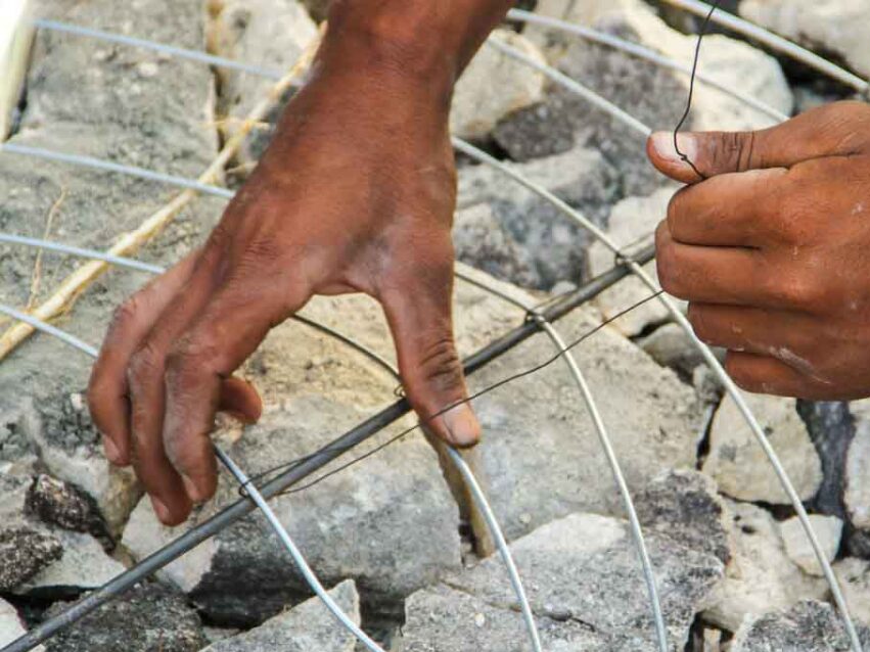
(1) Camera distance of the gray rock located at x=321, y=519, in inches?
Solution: I'd say 29.6 inches.
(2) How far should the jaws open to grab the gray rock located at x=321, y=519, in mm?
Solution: Around 119 millimeters, I'd say.
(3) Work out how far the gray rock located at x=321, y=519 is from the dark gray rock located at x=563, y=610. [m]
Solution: It's about 0.097 meters.
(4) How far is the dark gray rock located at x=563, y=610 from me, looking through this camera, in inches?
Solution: About 28.8 inches from the camera.
